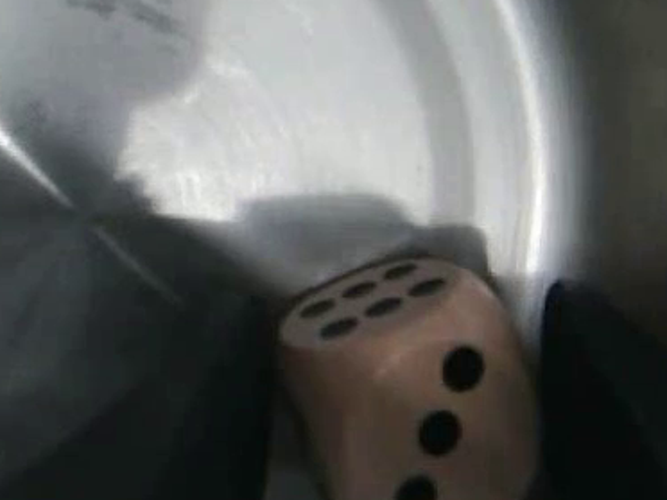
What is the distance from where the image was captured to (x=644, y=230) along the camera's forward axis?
12.3cm

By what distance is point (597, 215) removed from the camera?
0.426 feet

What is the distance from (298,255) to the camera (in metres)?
0.130

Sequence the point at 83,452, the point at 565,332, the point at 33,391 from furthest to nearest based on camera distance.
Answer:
the point at 33,391 > the point at 565,332 > the point at 83,452

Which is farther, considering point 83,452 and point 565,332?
point 565,332

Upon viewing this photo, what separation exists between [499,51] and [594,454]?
0.073 metres

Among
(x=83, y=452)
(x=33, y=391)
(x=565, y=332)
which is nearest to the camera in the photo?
(x=83, y=452)

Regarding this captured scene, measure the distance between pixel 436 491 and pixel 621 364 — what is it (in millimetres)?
26

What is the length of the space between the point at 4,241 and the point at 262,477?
0.061 meters

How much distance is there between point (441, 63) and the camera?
13.0 centimetres

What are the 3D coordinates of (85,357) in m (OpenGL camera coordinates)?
(-0.033, -0.014, -0.124)

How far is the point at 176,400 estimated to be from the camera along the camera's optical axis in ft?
0.292

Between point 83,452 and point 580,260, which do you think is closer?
point 83,452

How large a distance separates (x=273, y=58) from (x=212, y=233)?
2.6 centimetres

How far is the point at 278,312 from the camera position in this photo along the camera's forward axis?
131 mm

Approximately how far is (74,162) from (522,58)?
0.219 feet

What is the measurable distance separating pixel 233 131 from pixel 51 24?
0.091 ft

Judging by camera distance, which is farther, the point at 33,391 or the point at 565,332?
the point at 33,391

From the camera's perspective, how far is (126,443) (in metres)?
0.083

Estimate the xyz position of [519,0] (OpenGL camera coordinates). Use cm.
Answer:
(2.8, 3.7, -12.9)

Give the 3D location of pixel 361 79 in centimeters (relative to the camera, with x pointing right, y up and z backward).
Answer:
(0.4, 2.5, -12.8)

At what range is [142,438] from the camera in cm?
8.3

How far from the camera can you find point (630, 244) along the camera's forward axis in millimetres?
125
